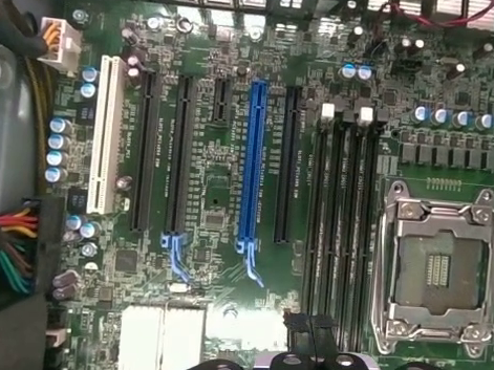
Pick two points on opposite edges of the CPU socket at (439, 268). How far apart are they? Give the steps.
Physical size ~ 8.4 cm
Opposite edges: (436, 341), (443, 201)
Apparent size = sqrt((443 - 436)**2 + (341 - 201)**2) = 140 px
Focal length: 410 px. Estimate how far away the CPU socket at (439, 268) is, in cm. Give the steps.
Distance = focal length * physical size / apparent size = 410 * 8.4 / 140 = 24.6 cm
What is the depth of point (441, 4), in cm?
22.3
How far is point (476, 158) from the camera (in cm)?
24.5
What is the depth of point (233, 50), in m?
0.242
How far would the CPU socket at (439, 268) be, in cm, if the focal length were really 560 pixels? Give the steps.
Distance = focal length * physical size / apparent size = 560 * 8.4 / 140 = 33.6 cm
